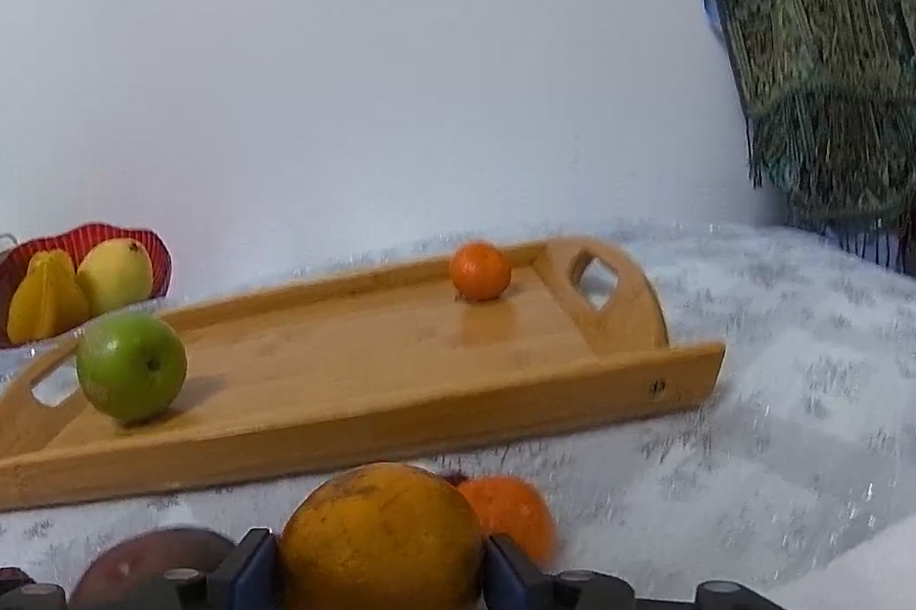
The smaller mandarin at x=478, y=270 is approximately 3.8 centimeters in width.
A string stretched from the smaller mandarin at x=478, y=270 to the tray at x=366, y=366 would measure 10.3 centimeters.
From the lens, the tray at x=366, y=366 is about 34.8 centimeters away.
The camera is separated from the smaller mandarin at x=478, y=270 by 39.7 centimeters.
